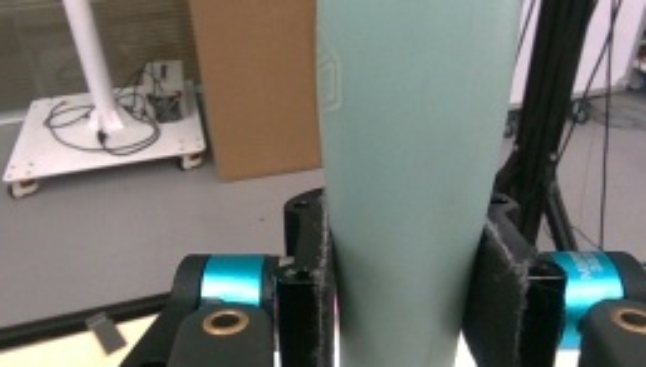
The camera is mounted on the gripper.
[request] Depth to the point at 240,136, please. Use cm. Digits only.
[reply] 182.2
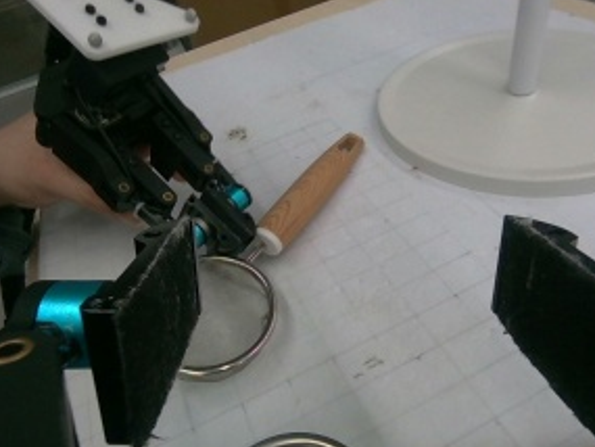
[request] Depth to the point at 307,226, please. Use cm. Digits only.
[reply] 28.8
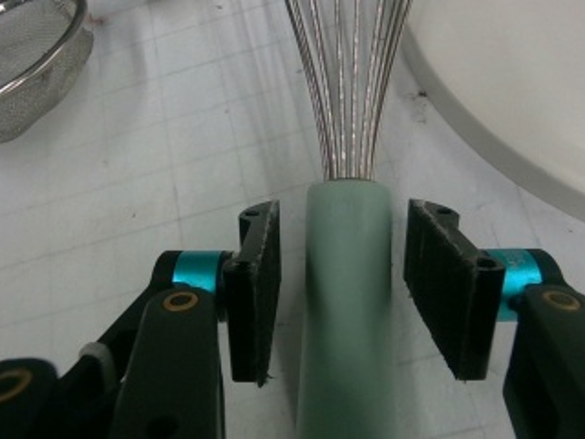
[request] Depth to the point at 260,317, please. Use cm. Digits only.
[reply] 7.4
